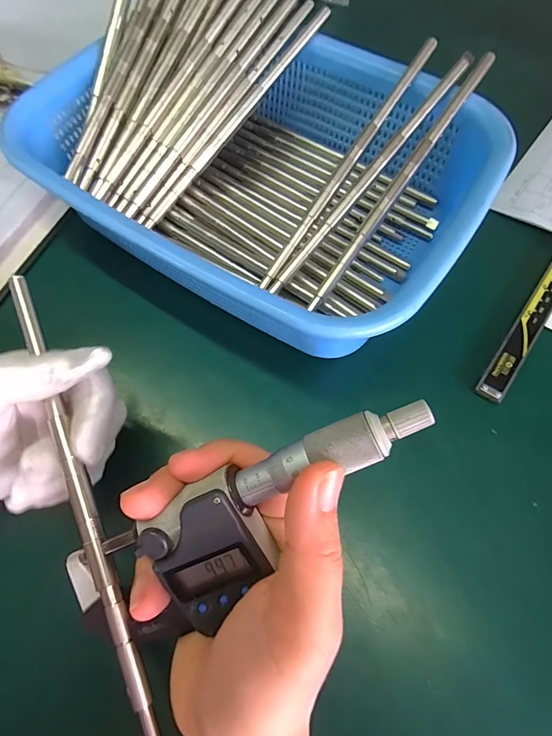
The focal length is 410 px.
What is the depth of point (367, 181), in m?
0.251
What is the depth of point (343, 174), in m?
0.256
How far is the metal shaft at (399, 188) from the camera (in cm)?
25.0
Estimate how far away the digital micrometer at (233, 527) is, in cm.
16.0
